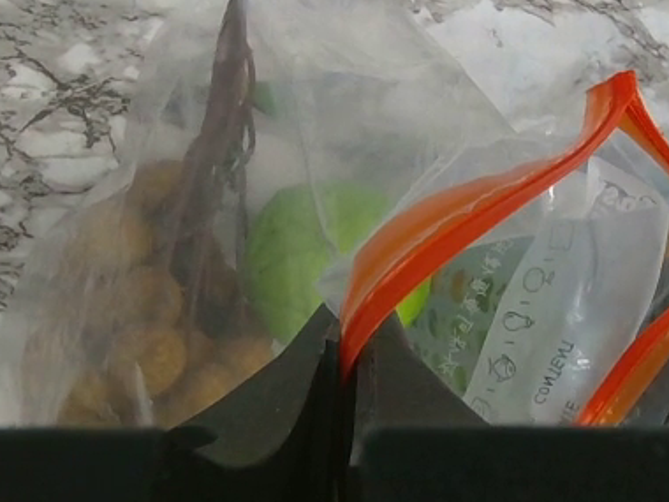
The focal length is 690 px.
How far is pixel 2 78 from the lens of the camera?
11.58 inches

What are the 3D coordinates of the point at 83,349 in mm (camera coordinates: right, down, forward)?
(-109, 43, 312)

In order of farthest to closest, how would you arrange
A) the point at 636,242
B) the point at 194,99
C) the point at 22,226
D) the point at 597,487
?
the point at 194,99, the point at 22,226, the point at 636,242, the point at 597,487

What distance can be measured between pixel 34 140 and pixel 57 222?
0.037 m

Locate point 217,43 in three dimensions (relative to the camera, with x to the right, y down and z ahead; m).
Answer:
(-0.055, -0.099, 0.330)

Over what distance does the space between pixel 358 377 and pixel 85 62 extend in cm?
25.8

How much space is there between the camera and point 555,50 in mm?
425

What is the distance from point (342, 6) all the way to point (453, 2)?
0.072m

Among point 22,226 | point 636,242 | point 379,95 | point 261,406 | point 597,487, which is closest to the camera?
point 597,487

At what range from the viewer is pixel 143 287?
0.311 meters

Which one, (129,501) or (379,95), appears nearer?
(129,501)

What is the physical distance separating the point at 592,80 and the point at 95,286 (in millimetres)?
330

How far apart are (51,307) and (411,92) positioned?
0.689 ft

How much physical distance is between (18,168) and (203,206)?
7.8 centimetres

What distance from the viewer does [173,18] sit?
32.2 cm

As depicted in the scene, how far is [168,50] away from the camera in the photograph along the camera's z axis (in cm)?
32.2

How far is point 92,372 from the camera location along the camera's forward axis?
30.9cm

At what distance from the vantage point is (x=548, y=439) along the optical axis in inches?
1.29

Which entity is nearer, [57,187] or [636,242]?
[636,242]

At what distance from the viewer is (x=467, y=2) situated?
39.2 centimetres

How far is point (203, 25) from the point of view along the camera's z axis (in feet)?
1.074

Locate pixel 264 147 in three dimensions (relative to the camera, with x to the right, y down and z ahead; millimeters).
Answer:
(-33, -49, 330)
